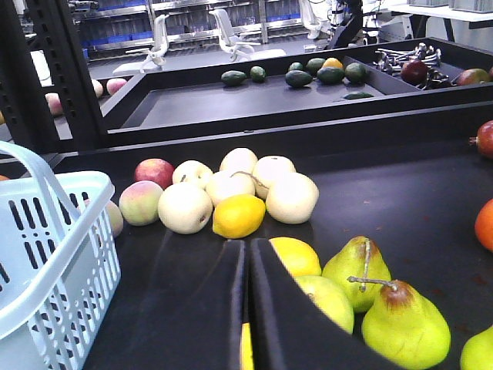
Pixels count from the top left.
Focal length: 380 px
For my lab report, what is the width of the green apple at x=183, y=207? 84 mm
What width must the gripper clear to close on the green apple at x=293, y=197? 73 mm
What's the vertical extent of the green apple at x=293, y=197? 71 mm
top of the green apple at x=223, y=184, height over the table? 64 mm
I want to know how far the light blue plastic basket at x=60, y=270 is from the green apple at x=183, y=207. 261 mm
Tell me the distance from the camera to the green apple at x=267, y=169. 667 mm
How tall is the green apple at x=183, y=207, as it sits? 74 mm
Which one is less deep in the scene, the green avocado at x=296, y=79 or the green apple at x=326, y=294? the green apple
